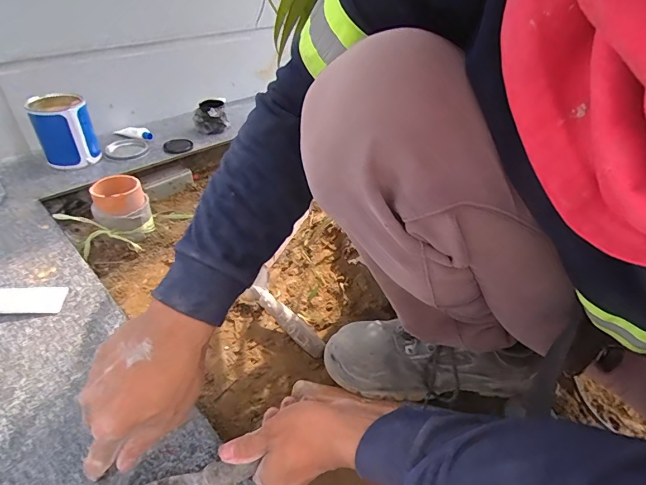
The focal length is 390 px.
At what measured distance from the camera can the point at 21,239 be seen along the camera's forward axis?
62.4cm

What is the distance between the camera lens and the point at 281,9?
37.8cm

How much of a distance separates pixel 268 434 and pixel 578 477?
0.745 ft

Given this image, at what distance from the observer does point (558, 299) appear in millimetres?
310

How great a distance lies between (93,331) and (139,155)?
19.81 inches

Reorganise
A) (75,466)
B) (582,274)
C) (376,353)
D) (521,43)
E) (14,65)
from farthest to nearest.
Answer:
1. (14,65)
2. (376,353)
3. (75,466)
4. (582,274)
5. (521,43)

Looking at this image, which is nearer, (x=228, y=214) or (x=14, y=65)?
(x=228, y=214)

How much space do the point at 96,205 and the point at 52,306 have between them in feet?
0.785

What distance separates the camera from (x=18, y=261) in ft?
1.937

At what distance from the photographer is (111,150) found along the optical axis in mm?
880

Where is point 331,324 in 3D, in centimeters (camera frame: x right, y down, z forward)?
(1.3, 13.3, 62.9)

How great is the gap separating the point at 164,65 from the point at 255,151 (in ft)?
2.749

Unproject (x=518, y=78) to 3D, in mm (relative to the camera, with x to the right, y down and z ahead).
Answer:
(91, -76, 182)

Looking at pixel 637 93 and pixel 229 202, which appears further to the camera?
pixel 229 202

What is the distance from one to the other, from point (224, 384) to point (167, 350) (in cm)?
27.7

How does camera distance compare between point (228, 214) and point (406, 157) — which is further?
point (228, 214)

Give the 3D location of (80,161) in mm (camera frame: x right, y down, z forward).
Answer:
(-511, -170, 822)

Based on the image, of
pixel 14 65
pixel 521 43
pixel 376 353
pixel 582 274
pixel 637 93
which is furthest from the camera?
pixel 14 65

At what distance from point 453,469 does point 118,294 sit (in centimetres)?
60.9

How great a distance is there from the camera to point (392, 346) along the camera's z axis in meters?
0.498

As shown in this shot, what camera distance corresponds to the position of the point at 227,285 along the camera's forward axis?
313 mm

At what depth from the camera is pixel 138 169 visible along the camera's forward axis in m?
0.834

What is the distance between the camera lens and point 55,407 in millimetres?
412
